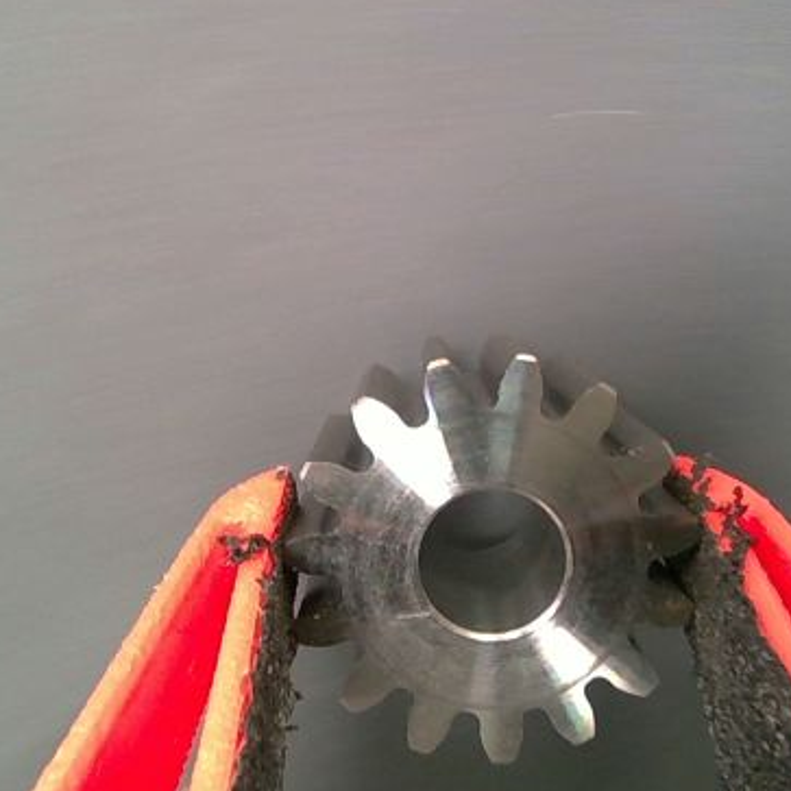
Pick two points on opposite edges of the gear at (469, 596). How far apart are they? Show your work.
Real span ≈ 4.0 cm
Edge pixels: (407, 734), (573, 371)
Span in the image = √((573 - 407)² + (734 - 371)²) = 399 px
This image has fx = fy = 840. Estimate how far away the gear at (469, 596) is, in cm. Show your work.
Distance from the camera = focal length · real span / span in the image = 840 · 4.0 / 399 = 8.4 cm
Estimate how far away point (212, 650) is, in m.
0.074
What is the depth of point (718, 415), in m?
0.117
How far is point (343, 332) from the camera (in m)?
0.118
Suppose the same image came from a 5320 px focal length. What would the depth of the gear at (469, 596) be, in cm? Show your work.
Distance from the camera = focal length · real span / span in the image = 5320 · 4.0 / 399 = 53.3 cm
